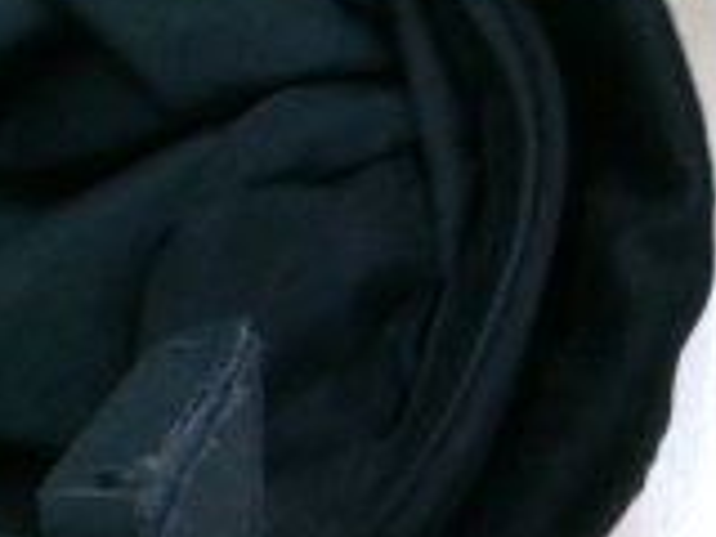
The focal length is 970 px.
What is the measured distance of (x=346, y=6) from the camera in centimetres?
18.0

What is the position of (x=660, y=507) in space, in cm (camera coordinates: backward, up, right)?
(-17.1, -4.4, 5.5)

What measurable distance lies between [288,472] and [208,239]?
41mm

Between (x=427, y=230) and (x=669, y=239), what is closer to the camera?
(x=669, y=239)

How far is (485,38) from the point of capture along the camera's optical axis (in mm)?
161

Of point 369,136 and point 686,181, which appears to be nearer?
point 686,181

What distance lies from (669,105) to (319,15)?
6.7cm

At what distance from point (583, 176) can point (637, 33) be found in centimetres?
2.3

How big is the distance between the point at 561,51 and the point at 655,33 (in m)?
0.016

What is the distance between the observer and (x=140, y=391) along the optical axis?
8.6 centimetres

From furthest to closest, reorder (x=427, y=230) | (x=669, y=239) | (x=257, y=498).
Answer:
(x=427, y=230) > (x=669, y=239) > (x=257, y=498)

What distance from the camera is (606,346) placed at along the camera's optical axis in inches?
5.44

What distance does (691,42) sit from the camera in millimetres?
222

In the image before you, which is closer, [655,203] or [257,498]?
[257,498]

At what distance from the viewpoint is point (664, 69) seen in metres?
0.147

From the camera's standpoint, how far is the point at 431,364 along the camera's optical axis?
0.473 ft

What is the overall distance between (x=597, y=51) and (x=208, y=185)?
66mm

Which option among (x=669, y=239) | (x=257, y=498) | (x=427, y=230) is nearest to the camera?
(x=257, y=498)

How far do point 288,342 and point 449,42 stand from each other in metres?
0.061

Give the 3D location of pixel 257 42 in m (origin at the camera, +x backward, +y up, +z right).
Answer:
(-0.176, 0.040, -0.017)

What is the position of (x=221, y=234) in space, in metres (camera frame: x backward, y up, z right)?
(-0.155, 0.005, -0.021)

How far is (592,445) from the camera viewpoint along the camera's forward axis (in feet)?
0.441

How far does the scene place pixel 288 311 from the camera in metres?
0.149
